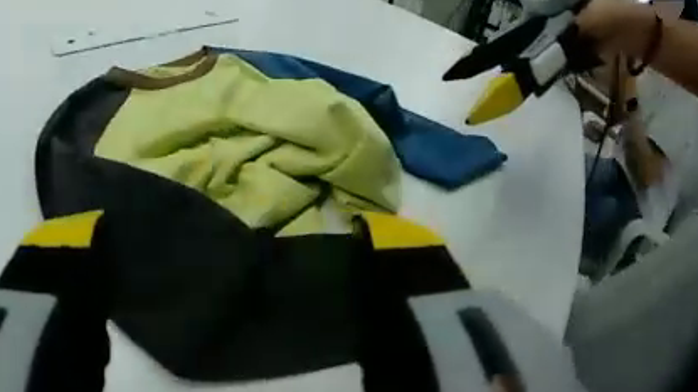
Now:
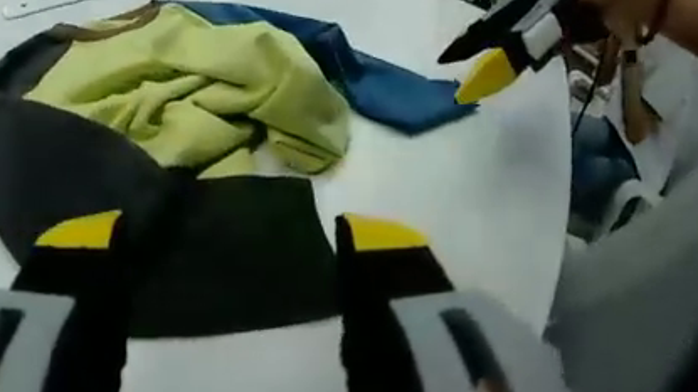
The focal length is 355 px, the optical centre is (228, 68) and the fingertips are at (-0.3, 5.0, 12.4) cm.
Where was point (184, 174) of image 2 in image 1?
[265, 233]
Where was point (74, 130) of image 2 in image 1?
[154, 189]
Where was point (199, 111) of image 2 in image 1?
[275, 173]
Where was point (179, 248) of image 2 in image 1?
[262, 302]
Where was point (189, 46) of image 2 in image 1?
[254, 103]
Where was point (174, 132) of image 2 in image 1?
[253, 192]
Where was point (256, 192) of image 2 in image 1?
[328, 248]
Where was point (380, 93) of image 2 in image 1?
[425, 151]
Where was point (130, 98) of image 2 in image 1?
[203, 156]
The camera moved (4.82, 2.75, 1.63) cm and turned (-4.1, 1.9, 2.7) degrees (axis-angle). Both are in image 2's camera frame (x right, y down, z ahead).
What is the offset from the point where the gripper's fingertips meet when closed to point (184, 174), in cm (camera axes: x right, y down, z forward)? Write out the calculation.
Match in image 1: (265, 233)
Lens distortion: too large to triangulate
Depth by eye ≈ 20.3 cm
Right of the camera ≈ -2.6 cm
Down from the camera ≈ 6.3 cm
From the fingertips = (right, down, depth) - fingertips = (-2.6, 6.3, 20.3) - (-0.3, 5.0, 12.4) = (-2.3, 1.3, 7.9) cm
Between the fingers? no
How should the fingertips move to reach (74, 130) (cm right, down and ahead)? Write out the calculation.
Match in image 1: (154, 189)
Lens distortion: too large to triangulate
Depth by eye ≈ 19.6 cm
Right of the camera ≈ -9.2 cm
Down from the camera ≈ 3.7 cm
From the fingertips = (right, down, depth) - fingertips = (-9.2, 3.7, 19.6) - (-0.3, 5.0, 12.4) = (-8.9, -1.3, 7.2) cm
Between the fingers? no
